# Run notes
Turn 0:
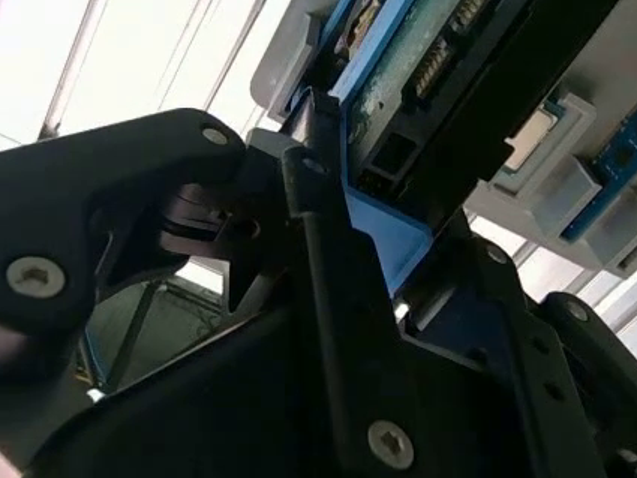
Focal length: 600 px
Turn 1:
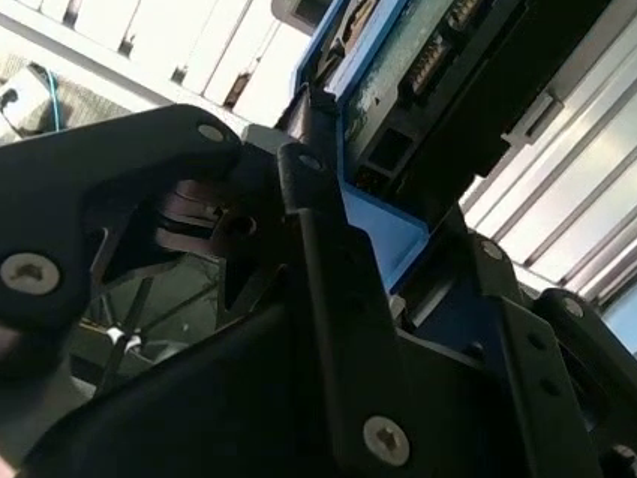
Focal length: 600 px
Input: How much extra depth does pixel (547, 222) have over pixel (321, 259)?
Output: 38.9 centimetres
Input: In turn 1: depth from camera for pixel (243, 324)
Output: 8.2 centimetres
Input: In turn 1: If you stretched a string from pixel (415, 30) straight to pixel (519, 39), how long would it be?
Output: 2.7 centimetres
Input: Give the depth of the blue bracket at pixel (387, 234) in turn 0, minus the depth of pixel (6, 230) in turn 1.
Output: 4.8 centimetres
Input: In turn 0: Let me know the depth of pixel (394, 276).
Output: 12.7 centimetres
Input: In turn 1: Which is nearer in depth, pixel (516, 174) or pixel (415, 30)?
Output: pixel (415, 30)
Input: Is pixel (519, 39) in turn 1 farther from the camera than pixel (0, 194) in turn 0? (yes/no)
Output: yes
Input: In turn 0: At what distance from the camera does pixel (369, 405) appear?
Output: 6.9 centimetres
